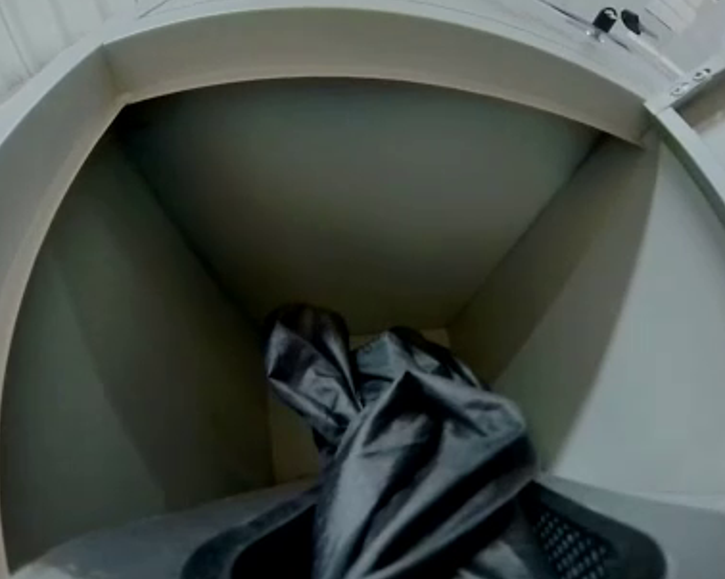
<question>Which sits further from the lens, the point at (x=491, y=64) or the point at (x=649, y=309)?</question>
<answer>the point at (x=649, y=309)</answer>
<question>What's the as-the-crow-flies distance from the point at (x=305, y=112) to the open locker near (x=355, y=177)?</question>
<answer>~5.2 cm</answer>
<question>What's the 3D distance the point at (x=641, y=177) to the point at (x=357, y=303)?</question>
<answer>~29.0 cm</answer>
